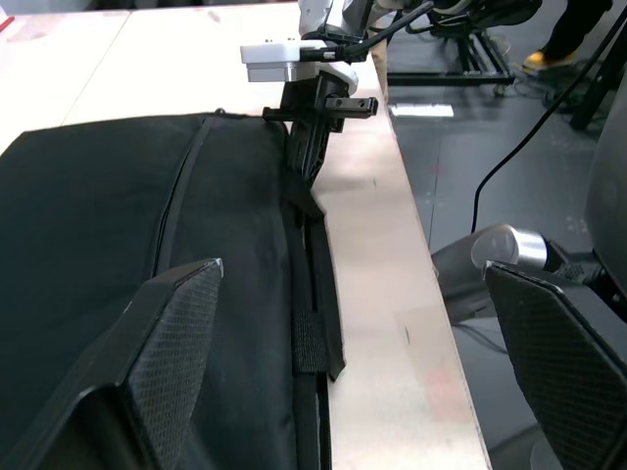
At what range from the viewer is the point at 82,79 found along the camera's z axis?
20.70 inches

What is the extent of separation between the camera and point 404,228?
1.019 ft

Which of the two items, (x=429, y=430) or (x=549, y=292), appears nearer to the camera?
(x=549, y=292)

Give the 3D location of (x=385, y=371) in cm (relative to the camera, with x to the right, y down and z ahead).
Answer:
(4.5, 8.6, 24.0)

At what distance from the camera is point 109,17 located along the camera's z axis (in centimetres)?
66.4

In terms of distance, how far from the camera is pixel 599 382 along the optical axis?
62 millimetres

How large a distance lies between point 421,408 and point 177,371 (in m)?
0.193

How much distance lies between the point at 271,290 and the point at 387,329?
8.1 cm

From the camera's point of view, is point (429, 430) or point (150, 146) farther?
point (150, 146)

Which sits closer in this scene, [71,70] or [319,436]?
[319,436]

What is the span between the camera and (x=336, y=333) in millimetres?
246

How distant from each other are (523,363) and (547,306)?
0.017 meters

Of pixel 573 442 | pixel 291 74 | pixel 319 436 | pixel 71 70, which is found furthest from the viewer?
pixel 71 70

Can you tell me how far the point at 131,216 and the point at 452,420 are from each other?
10.06 inches

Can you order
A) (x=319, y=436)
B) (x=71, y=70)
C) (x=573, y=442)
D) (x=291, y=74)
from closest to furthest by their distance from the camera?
(x=573, y=442), (x=319, y=436), (x=291, y=74), (x=71, y=70)

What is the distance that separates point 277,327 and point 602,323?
0.187 metres

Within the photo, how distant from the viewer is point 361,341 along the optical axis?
0.253m

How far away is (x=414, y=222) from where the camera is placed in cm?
31.4

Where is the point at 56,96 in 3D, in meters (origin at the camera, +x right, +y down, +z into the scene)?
(-0.336, -0.179, 0.501)

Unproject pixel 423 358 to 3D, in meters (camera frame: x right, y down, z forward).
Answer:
(0.069, 0.079, 0.244)

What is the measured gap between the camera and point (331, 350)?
0.238 m

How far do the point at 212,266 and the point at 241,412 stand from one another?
0.435ft

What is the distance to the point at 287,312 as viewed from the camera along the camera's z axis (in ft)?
0.799
